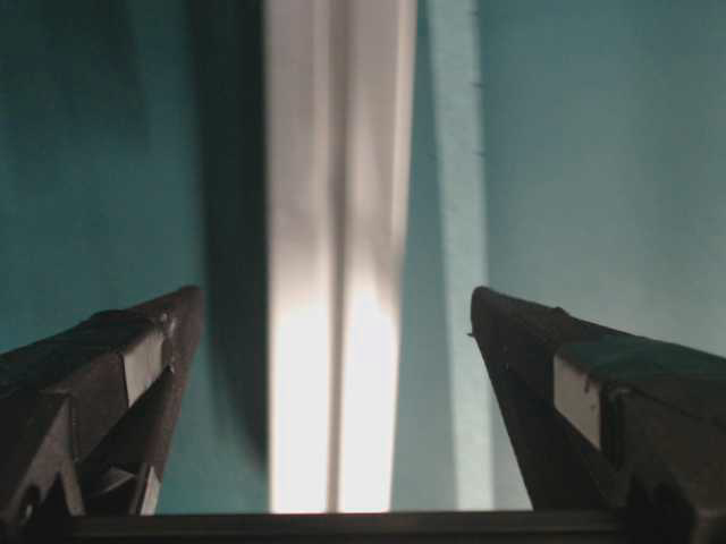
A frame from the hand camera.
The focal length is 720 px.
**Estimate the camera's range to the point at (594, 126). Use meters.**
Estimated at 0.203m.

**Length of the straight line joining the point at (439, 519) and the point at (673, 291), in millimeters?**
The distance is about 168mm.

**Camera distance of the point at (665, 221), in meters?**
Roughly 0.211m from the viewpoint.

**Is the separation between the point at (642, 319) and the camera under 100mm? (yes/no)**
No.

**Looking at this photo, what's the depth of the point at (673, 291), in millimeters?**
I'd estimate 217mm.

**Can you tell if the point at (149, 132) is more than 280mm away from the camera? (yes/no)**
No.

